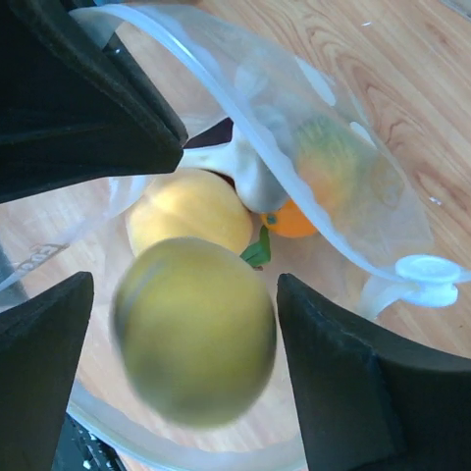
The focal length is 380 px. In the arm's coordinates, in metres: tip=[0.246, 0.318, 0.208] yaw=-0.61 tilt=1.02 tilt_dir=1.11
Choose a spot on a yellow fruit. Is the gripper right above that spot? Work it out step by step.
Yellow fruit: pixel (193, 321)
Going straight down, the gripper lands at: (183, 283)
Gap right in the picture ≈ 0.009 m
Gap up in the picture ≈ -0.012 m
Picture right, in the arm's axes = (cos(yaw), sin(yaw)) = (cos(-0.61), sin(-0.61)) = (0.820, -0.573)
Picture up, in the arm's axes = (-sin(yaw), cos(yaw)) = (0.573, 0.820)
Move = gap right · picture right + gap up · picture up = 0.009 · (0.820, -0.573) + (-0.012) · (0.573, 0.820) = (0.001, -0.015) m
Target = tip + move = (0.246, 0.318) + (0.001, -0.015) = (0.247, 0.303) m
Distance to move = √(0.001² + (-0.015)²) = 0.015 m
Lined up (within 0.02 m)? 0.015 < 0.02, so yes
